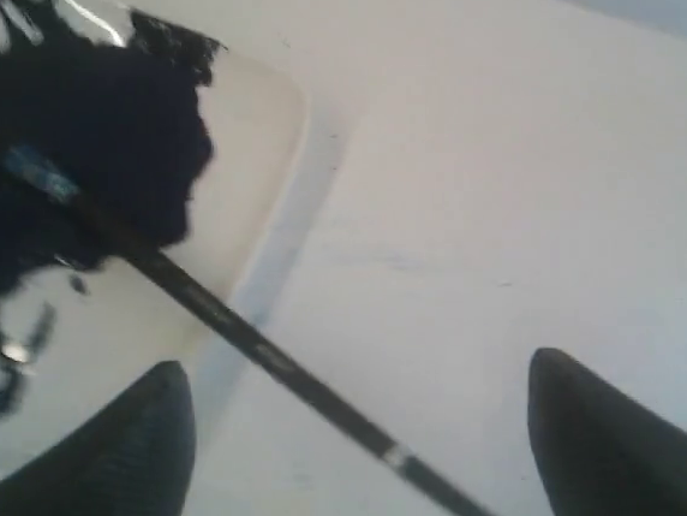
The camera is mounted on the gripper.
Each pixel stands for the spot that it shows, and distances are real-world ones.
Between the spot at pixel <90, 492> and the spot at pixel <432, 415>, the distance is 8 inches.
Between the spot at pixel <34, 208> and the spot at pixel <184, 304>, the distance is 4 inches.
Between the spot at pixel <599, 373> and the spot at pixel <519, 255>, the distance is 3 inches.
